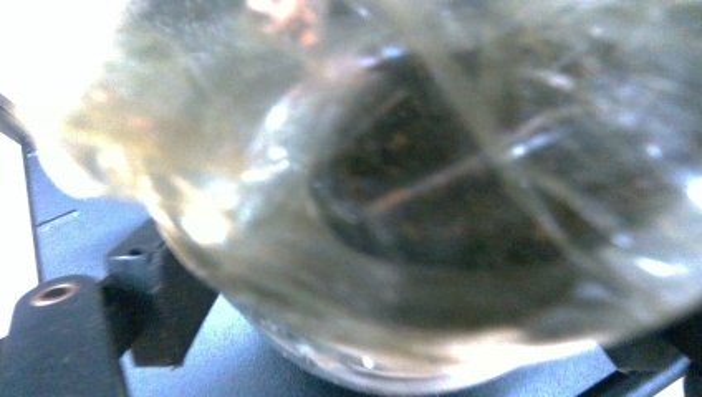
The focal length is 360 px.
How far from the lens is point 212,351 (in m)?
0.121

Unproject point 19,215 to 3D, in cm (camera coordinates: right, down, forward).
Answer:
(-13.5, 0.7, 14.4)

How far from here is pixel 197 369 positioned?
0.118 meters

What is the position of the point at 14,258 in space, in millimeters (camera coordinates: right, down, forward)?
(-128, 23, 136)

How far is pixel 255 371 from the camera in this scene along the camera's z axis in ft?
0.385

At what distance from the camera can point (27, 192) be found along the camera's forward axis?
0.491 ft

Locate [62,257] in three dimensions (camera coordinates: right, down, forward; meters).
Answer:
(-0.111, 0.023, 0.137)

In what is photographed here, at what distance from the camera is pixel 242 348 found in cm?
12.1

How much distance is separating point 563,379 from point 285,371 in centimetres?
8.4

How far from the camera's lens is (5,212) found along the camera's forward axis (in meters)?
0.145

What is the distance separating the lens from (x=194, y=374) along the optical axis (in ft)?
0.386

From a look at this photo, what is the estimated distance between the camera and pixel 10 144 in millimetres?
160

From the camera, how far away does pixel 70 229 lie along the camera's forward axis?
0.143 meters
